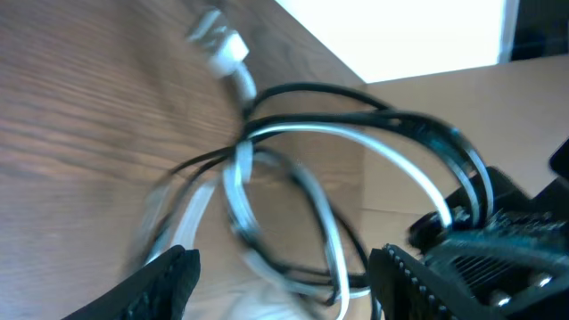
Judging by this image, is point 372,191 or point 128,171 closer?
point 128,171

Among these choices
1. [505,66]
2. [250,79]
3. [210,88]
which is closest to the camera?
[210,88]

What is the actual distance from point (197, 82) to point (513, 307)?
15.61 inches

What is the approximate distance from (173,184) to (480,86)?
0.819m

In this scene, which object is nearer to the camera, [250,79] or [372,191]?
[250,79]

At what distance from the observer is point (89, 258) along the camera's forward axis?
29.6cm

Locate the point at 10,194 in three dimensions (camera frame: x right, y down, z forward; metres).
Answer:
(-0.234, 0.030, 0.247)

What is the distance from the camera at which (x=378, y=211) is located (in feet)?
2.951

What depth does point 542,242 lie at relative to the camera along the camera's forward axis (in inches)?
4.95

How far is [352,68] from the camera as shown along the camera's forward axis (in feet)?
2.754

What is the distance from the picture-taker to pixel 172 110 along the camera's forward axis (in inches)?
14.70

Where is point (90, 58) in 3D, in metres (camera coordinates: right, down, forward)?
(-0.199, -0.104, 0.296)

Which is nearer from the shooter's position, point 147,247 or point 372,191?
point 147,247

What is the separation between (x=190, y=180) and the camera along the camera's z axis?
395 mm

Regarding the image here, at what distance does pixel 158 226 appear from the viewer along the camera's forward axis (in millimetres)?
358

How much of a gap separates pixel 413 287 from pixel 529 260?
8.5cm

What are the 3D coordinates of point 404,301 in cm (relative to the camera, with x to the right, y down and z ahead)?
(3.3, 3.9, 7.9)

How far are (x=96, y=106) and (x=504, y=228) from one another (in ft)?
1.154

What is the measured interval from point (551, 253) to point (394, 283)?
0.296 ft

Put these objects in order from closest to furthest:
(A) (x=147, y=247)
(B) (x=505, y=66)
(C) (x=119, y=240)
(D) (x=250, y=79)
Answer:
(C) (x=119, y=240), (A) (x=147, y=247), (D) (x=250, y=79), (B) (x=505, y=66)

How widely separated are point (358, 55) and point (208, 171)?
550 mm

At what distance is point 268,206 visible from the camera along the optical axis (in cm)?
53.4

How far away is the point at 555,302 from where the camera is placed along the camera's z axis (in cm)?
12.6
